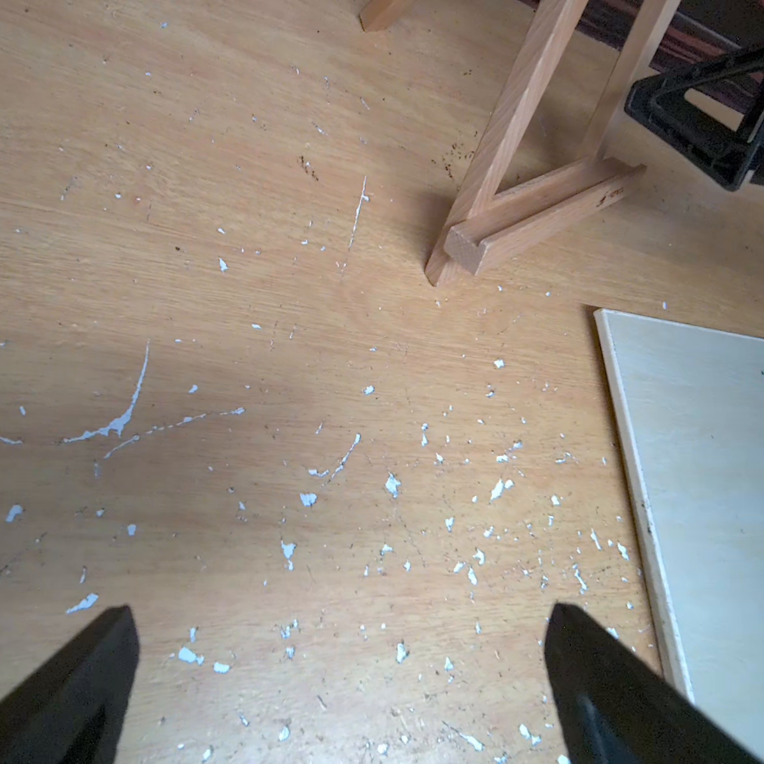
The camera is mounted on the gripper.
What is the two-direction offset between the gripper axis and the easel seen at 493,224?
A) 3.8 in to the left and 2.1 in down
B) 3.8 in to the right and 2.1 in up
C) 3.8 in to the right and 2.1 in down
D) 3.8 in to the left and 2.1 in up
B
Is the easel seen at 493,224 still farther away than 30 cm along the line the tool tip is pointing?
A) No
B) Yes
A
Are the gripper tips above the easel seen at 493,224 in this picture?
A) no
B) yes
A
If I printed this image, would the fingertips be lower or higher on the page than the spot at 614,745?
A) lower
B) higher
B
